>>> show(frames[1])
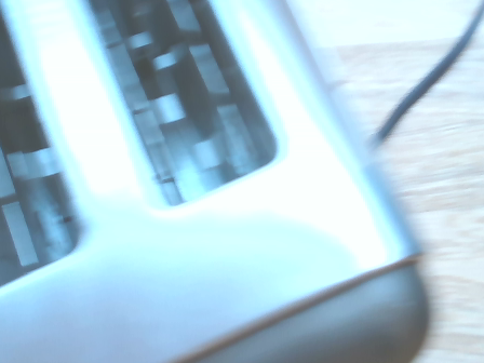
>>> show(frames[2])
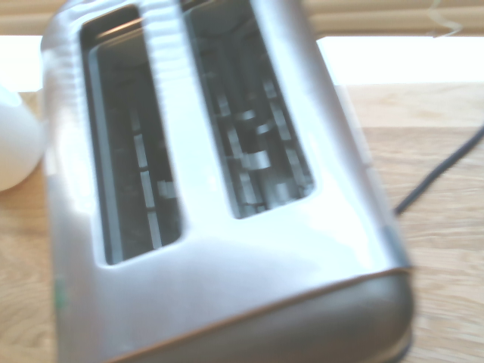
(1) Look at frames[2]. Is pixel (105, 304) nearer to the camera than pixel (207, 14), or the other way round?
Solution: pixel (105, 304)
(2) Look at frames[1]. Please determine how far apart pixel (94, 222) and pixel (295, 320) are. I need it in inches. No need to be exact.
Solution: 2 in
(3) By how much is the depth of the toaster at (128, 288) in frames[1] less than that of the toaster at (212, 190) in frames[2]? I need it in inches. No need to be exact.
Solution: 1 in
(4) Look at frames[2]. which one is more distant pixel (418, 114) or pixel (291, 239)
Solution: pixel (418, 114)
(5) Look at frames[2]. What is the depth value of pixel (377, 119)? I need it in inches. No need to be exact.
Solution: 16 in
